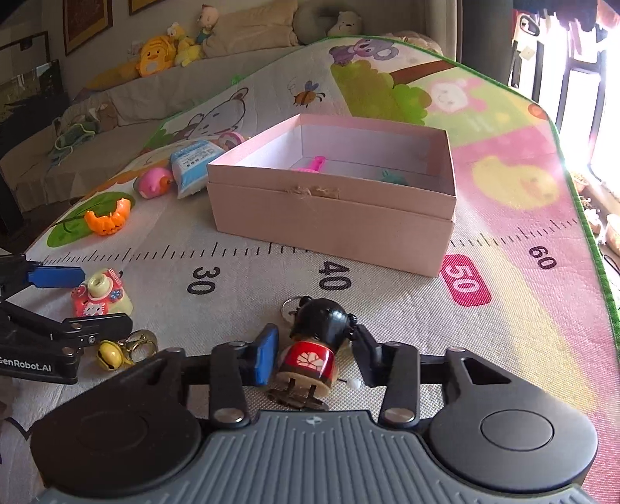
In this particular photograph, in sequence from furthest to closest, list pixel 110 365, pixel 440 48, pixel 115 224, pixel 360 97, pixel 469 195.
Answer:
pixel 440 48 → pixel 360 97 → pixel 469 195 → pixel 115 224 → pixel 110 365

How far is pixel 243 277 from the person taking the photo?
0.215 metres

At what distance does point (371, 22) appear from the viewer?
0.981 m

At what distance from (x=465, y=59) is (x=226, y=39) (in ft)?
3.414

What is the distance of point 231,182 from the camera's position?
225 millimetres

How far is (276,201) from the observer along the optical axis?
0.218 metres

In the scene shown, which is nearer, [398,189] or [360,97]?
[398,189]

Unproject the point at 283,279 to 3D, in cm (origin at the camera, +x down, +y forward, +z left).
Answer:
(1.4, 21.2, 2.3)

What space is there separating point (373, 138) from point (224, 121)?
1.642 ft

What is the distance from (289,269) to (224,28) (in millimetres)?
1459

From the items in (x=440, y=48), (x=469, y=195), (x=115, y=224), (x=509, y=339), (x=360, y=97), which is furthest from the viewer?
(x=440, y=48)

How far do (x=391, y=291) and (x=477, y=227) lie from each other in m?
0.136

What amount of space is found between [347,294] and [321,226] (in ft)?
0.183

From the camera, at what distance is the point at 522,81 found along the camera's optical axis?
2362 millimetres

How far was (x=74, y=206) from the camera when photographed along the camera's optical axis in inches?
14.39

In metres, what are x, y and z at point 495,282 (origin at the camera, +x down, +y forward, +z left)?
(0.018, 0.198, -0.145)

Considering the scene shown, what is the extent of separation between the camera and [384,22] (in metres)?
0.967

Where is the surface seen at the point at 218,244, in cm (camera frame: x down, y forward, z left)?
(-1.4, 24.8, 8.6)

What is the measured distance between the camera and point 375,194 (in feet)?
0.612

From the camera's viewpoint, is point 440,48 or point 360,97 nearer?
point 360,97

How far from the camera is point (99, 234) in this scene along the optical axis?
0.272 metres

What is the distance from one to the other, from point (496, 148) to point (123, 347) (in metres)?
0.489

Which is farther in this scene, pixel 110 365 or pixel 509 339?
pixel 509 339
